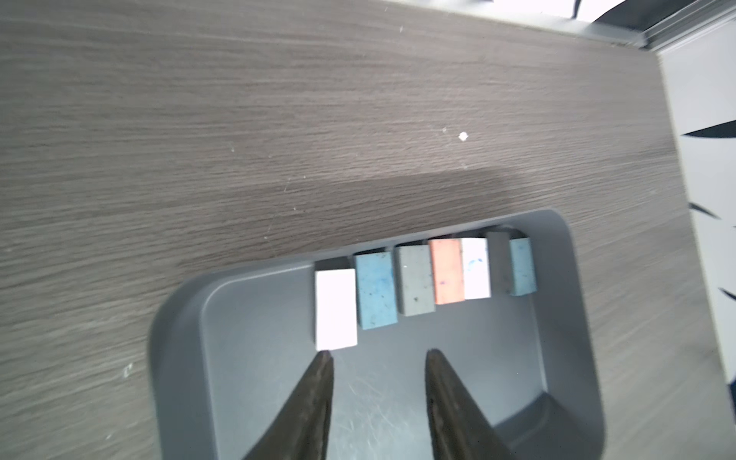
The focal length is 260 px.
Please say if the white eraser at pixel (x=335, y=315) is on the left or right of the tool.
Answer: It's left for the white eraser at pixel (x=335, y=315).
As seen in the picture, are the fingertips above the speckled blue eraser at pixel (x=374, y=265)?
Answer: No.
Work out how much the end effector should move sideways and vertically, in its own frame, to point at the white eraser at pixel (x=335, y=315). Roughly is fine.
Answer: The gripper should go 2 centimetres left and 3 centimetres down.
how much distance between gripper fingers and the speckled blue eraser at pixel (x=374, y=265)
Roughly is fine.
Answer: It measures 8 centimetres.
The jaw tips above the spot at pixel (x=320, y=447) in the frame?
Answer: Yes.
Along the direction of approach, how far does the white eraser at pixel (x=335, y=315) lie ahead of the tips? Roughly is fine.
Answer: Roughly 5 centimetres ahead of the tips.
